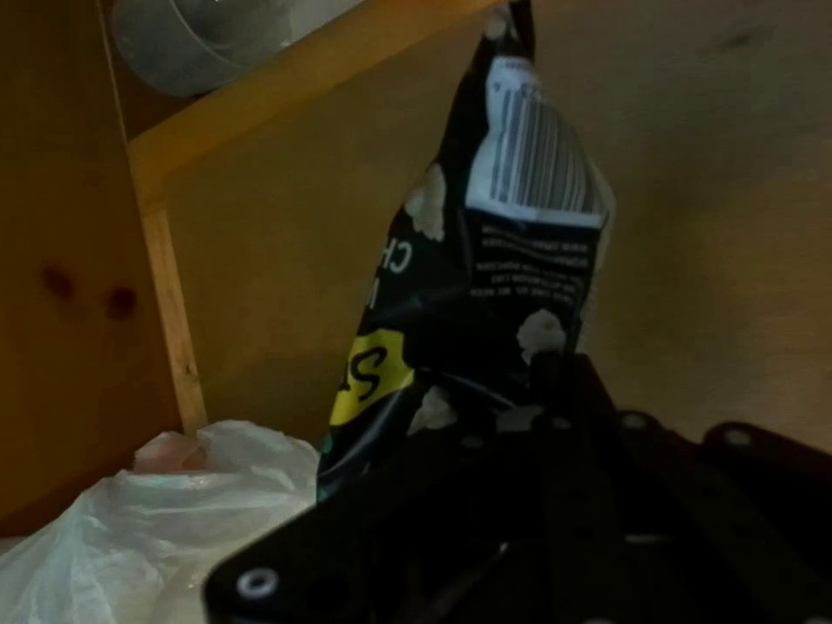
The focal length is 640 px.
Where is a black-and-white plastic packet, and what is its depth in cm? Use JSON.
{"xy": [493, 245], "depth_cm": 14.2}
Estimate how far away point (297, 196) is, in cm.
46.9
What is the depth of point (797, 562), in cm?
8.0
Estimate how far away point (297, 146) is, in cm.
46.5
